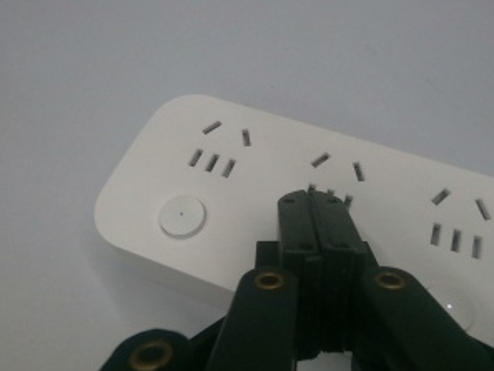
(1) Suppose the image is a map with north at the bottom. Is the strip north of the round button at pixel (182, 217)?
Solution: No
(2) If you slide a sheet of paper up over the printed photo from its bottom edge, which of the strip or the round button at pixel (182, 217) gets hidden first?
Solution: The round button
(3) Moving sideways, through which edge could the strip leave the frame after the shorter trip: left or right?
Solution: Left
